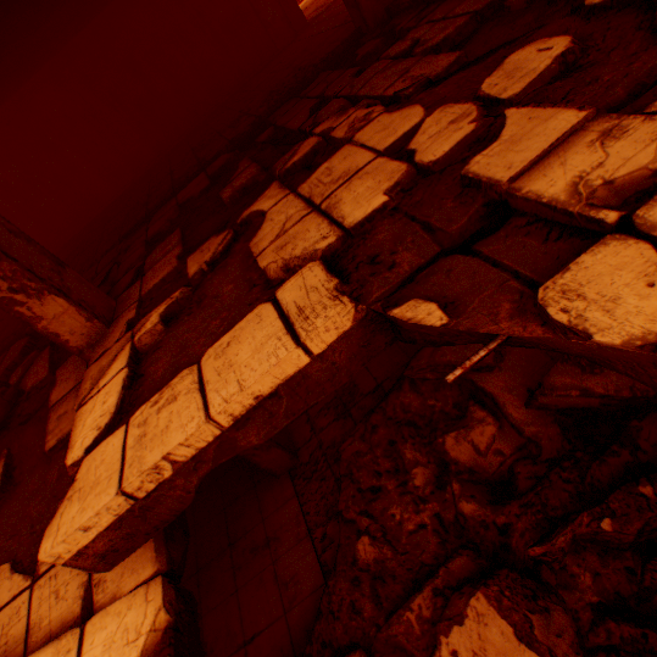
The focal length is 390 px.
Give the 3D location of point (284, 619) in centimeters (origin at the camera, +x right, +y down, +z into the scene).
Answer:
(-46, 304, 407)

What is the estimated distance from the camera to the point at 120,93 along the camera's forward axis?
8.74 meters

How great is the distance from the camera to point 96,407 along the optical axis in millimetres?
2592

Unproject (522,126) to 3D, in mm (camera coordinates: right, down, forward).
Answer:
(947, -991, 1927)

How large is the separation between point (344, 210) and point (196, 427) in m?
1.49

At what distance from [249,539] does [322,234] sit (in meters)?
4.27

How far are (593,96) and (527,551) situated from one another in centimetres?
253

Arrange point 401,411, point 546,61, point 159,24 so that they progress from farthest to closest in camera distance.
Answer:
point 159,24 > point 401,411 > point 546,61

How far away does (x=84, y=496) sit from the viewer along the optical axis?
2.01 m

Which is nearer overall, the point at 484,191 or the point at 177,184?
the point at 484,191

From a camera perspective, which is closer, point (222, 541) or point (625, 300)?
point (625, 300)

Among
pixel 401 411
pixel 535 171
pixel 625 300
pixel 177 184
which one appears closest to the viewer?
pixel 625 300

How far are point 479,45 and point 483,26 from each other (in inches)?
16.8

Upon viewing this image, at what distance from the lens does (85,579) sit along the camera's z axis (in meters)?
2.53

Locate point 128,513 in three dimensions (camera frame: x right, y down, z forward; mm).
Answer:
(-1001, 926, 1933)

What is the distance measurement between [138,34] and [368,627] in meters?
11.2

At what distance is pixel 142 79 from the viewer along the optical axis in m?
8.76

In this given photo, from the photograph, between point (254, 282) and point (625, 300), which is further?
point (254, 282)

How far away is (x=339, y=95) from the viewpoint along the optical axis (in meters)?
4.32

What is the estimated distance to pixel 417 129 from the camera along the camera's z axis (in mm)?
2621

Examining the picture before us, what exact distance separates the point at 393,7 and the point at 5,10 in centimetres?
487

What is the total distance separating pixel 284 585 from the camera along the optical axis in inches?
169

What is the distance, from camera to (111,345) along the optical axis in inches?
126
